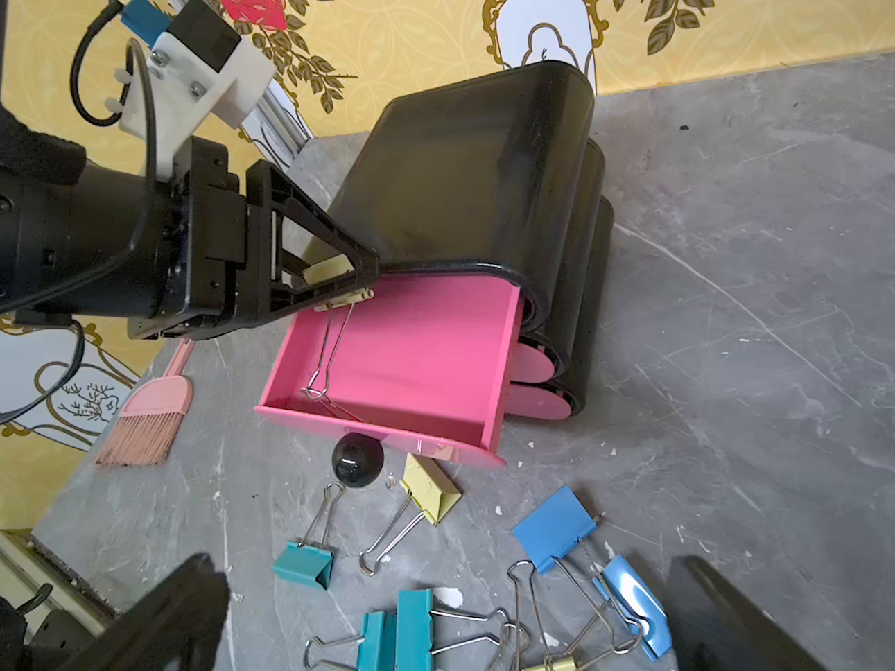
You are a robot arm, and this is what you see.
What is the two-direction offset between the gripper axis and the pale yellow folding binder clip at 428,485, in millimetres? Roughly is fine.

Left: 7 millimeters / down: 198 millimeters

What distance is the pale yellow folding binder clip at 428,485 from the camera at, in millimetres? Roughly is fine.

380 millimeters

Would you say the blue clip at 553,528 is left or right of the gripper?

Right

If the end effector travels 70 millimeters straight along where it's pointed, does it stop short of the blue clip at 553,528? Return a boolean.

True

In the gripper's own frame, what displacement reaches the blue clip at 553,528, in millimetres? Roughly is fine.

Right: 81 millimeters / down: 185 millimeters / forward: 169 millimeters

